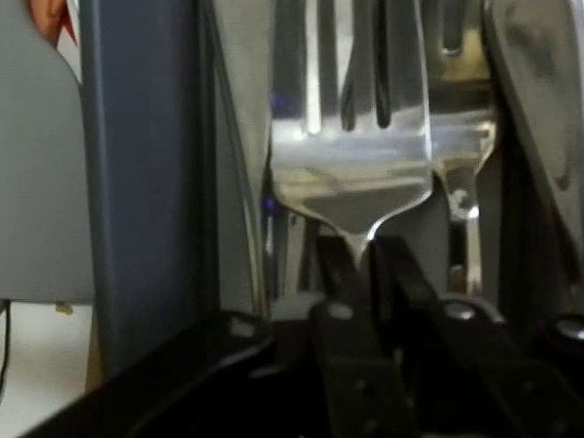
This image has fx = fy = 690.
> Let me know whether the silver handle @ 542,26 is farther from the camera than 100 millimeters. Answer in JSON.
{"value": true}
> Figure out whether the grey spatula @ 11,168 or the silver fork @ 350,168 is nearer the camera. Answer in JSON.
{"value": "silver fork"}
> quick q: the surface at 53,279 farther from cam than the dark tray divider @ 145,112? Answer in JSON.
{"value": true}
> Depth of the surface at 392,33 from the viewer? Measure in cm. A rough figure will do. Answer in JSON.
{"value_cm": 17}
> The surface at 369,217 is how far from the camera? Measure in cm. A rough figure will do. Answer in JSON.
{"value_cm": 17}
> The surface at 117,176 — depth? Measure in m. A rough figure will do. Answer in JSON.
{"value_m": 0.18}
